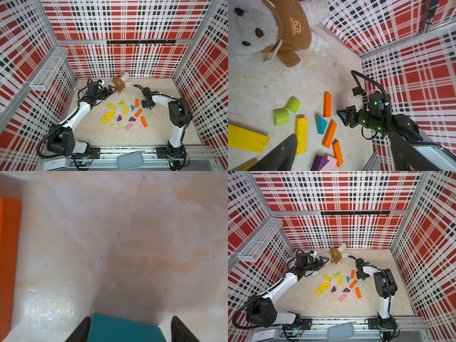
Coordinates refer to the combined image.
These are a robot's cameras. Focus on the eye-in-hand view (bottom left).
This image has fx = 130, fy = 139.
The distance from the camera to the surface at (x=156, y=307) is 106 mm.
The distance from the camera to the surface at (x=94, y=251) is 93 mm.
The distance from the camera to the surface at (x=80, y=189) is 85 mm.
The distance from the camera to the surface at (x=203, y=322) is 112 mm.
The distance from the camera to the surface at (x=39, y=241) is 90 mm.
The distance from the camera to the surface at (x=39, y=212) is 86 mm.
